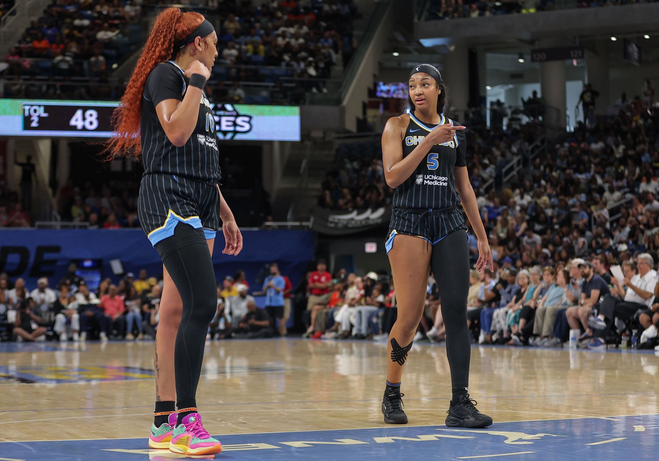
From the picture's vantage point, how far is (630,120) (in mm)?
20203

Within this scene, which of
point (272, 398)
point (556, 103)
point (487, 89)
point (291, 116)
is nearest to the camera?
point (272, 398)

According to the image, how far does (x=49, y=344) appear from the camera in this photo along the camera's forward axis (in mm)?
14594

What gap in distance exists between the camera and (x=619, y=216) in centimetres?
1689

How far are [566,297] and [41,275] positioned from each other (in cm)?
1147

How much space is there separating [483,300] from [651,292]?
324 cm

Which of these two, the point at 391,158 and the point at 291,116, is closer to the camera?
the point at 391,158

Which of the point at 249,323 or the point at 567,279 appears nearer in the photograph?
the point at 567,279

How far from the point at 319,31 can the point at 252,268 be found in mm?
7362

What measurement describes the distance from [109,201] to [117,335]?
20.1 ft

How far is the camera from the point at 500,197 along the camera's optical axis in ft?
63.9

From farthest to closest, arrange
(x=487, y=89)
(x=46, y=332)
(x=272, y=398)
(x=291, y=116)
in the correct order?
(x=487, y=89) → (x=291, y=116) → (x=46, y=332) → (x=272, y=398)

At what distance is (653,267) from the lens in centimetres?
1181

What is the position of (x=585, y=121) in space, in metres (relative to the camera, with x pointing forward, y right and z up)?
(22.38, 6.86, 2.91)

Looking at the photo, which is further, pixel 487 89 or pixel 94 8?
pixel 487 89

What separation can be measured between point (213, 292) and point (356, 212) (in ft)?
52.3

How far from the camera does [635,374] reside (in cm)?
734

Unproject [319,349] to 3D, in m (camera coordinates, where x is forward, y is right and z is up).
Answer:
(12.31, -0.15, -1.75)

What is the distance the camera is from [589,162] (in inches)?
752

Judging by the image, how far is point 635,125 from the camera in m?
19.8

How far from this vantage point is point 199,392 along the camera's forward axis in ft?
20.4

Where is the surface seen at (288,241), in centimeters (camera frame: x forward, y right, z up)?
(1953, -95, -25)

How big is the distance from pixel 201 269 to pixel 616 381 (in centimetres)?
445
